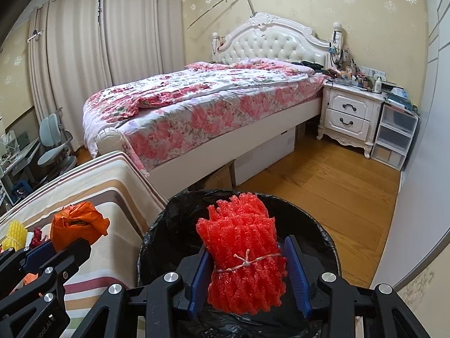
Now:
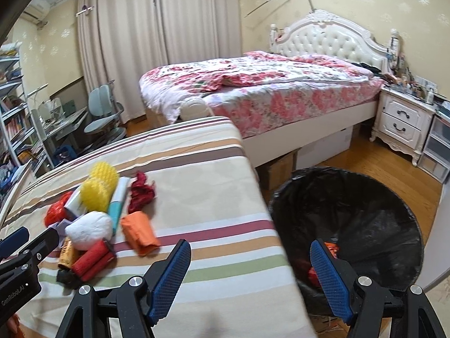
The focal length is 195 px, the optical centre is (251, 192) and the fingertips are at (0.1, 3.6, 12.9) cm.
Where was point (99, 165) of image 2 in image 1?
[12, 224]
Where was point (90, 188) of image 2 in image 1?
[6, 247]
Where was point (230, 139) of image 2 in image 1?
[109, 182]
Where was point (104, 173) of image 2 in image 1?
[15, 231]
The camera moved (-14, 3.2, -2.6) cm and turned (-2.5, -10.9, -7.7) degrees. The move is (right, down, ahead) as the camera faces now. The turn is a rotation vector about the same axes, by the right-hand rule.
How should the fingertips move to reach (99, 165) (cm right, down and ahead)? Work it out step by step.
Same point in image 1: (12, 224)
Lens distortion: too large to triangulate
Depth ≈ 20.7 cm
Right of the camera ≈ -21.0 cm
Down from the camera ≈ -3.8 cm
From the fingertips = (right, down, depth) − fingertips = (-21.0, -3.8, 20.7) − (0.1, 3.6, 12.9) = (-21.1, -7.4, 7.8) cm
Between the fingers? no
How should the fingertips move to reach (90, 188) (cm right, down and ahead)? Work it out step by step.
Same point in image 1: (6, 247)
Lens distortion: too large to triangulate
Depth ≈ 17.5 cm
Right of the camera ≈ -19.4 cm
Down from the camera ≈ -0.5 cm
From the fingertips = (right, down, depth) − fingertips = (-19.4, -0.5, 17.5) − (0.1, 3.6, 12.9) = (-19.5, -4.1, 4.6) cm
Between the fingers? no
